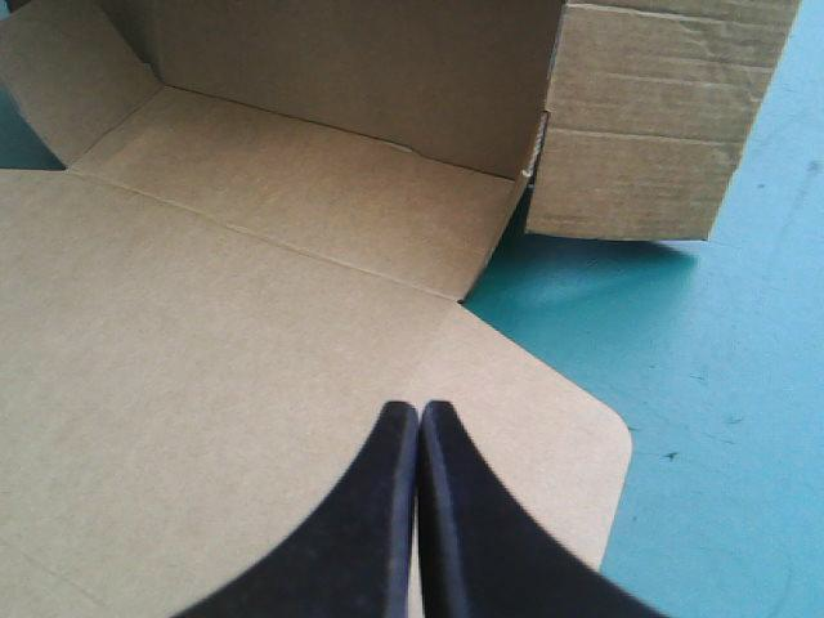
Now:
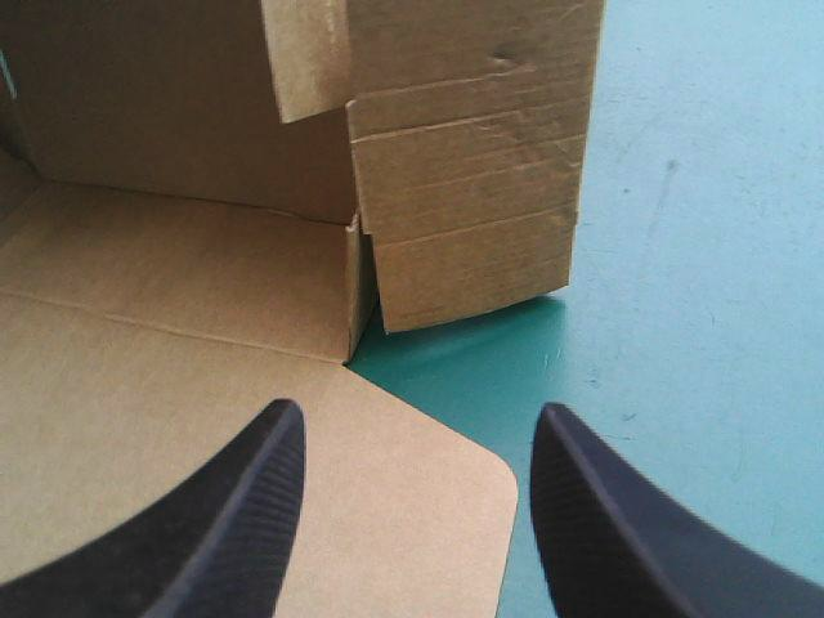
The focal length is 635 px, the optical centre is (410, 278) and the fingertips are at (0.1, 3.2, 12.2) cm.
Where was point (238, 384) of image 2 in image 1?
[355, 306]
